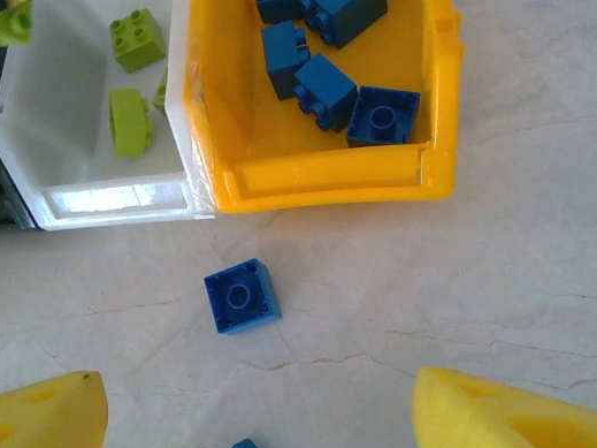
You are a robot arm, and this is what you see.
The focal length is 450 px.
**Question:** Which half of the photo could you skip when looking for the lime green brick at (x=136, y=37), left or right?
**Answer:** Right

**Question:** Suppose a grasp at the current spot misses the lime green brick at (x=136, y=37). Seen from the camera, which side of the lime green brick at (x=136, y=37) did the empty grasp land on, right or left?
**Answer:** Right

